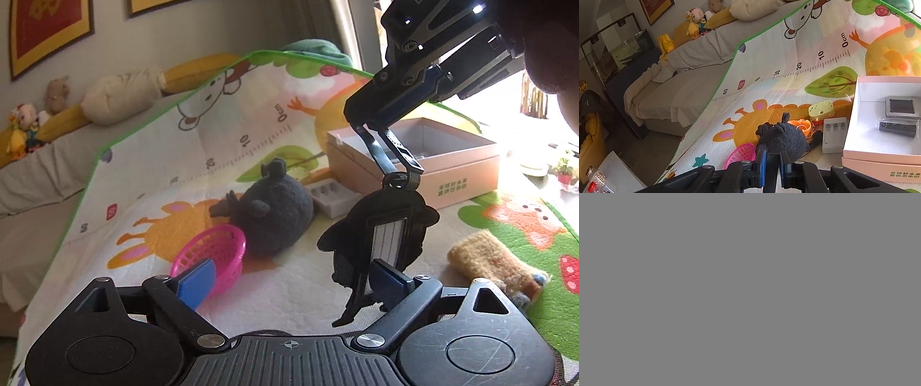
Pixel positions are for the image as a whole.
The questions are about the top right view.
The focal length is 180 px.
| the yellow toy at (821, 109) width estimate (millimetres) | 56 |
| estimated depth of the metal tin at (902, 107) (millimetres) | 290 |
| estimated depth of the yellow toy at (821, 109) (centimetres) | 36.8 |
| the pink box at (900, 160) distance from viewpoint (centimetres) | 18.0 |
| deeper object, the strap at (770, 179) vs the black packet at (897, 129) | black packet |
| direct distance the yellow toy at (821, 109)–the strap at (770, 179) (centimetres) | 28.0 |
